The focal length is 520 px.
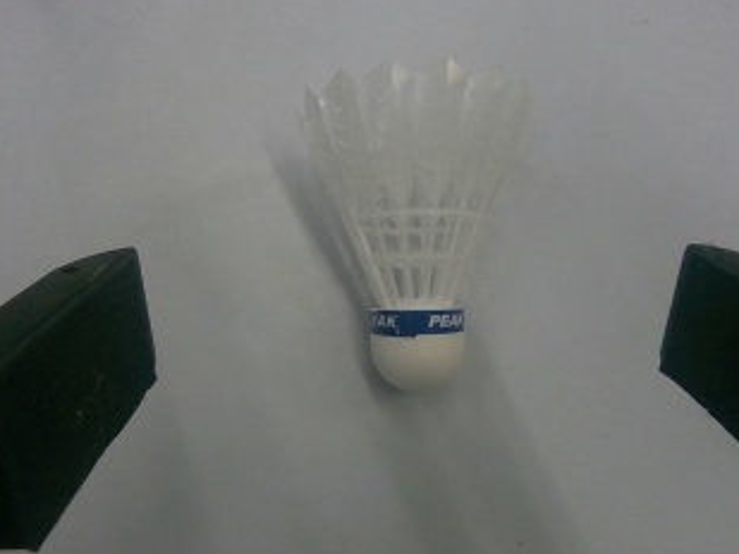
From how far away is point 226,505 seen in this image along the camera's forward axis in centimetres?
14.1

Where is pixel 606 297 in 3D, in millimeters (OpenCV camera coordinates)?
(74, 6, 162)

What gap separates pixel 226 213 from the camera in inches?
6.52

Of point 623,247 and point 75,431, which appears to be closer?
point 75,431

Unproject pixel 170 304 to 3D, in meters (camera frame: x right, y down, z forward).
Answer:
(-0.060, 0.008, 0.156)

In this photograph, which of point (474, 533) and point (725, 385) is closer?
point (725, 385)

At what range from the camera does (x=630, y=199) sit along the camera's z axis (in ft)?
0.566

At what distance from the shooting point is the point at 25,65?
17.9cm

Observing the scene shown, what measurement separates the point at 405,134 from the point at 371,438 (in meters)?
0.084

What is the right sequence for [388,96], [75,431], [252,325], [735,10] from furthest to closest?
[735,10], [252,325], [388,96], [75,431]

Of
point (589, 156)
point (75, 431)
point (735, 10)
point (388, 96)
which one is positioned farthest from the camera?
point (735, 10)

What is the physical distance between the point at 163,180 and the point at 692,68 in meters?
0.192

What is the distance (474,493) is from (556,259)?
0.076 metres

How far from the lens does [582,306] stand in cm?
16.1

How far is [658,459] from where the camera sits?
14.9cm

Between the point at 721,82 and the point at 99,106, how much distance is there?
8.67 inches

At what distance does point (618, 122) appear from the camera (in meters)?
0.181

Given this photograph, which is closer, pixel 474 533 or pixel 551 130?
pixel 474 533

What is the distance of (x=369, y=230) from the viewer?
13.4 cm

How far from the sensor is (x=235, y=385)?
0.493 ft

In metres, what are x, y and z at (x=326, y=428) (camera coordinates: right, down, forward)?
(-0.012, 0.043, 0.148)

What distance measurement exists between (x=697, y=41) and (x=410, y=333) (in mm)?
163

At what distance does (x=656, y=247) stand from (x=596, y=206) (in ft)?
0.075
